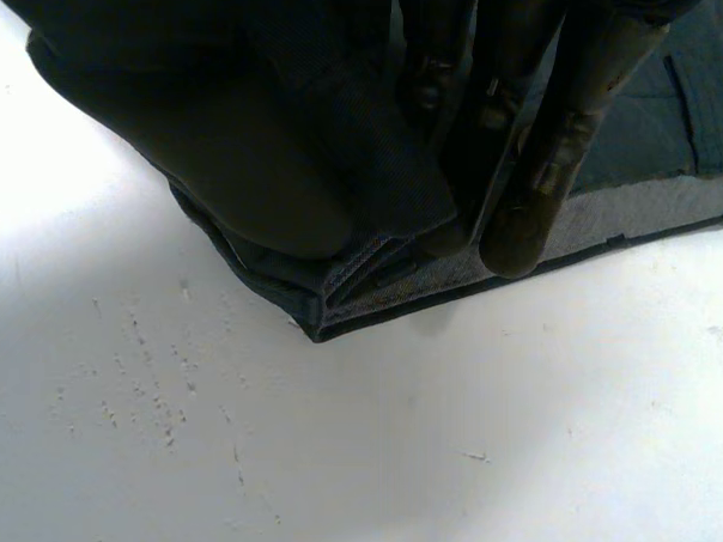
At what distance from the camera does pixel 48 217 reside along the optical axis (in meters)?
0.125

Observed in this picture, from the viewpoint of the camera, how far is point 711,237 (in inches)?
7.74

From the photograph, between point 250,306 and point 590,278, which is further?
point 590,278

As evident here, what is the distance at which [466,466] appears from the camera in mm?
139

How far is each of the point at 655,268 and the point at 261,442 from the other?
15.8cm

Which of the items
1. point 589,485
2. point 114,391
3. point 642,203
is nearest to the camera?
point 114,391

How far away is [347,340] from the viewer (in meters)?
0.138

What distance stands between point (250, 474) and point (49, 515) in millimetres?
46

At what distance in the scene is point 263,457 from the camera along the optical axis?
0.409ft

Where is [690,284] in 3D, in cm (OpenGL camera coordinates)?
(13.0, -0.5, -18.4)

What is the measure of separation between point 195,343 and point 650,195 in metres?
0.180

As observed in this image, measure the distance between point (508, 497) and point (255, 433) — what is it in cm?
7.7

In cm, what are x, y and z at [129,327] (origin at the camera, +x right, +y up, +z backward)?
(-6.1, -1.5, -12.4)

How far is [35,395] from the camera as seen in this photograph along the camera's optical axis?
0.116 m

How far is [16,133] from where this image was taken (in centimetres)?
12.7

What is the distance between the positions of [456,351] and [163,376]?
0.277 feet

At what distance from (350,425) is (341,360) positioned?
0.018m

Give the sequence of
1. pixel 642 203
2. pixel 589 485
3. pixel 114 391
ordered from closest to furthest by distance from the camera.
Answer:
1. pixel 114 391
2. pixel 589 485
3. pixel 642 203

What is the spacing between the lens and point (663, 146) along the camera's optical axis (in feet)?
0.652

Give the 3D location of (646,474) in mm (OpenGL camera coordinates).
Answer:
(94, -67, -154)

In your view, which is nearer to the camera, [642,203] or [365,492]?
[365,492]

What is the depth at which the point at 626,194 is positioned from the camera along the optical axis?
0.607ft

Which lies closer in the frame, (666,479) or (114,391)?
(114,391)
